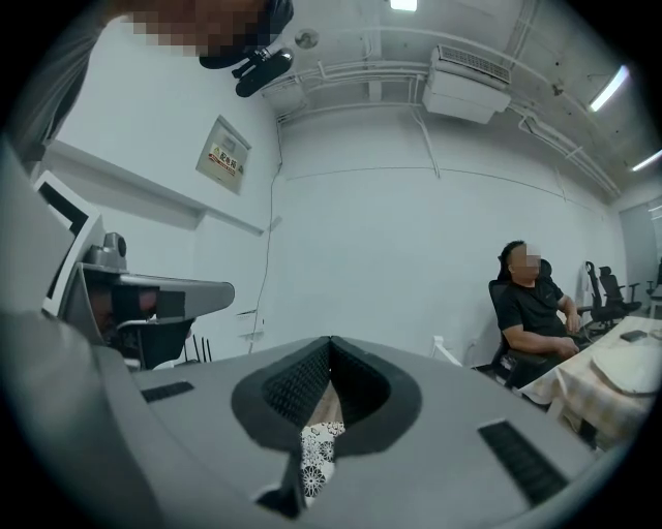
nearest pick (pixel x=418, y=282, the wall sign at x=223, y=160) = the wall sign at x=223, y=160
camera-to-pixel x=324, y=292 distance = 1.4 meters
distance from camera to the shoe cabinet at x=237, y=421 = can't see any shoe cabinet
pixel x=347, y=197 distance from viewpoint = 1.4 meters
